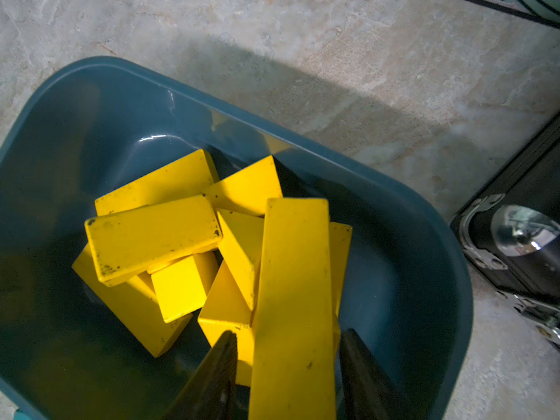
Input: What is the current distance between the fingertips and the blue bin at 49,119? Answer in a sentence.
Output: The distance from the fingertips to the blue bin at 49,119 is 17.5 cm.
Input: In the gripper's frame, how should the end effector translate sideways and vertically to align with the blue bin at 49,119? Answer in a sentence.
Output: The sideways and vertical offset from the gripper's axis to the blue bin at 49,119 is 13.8 cm to the left and 6.9 cm up.
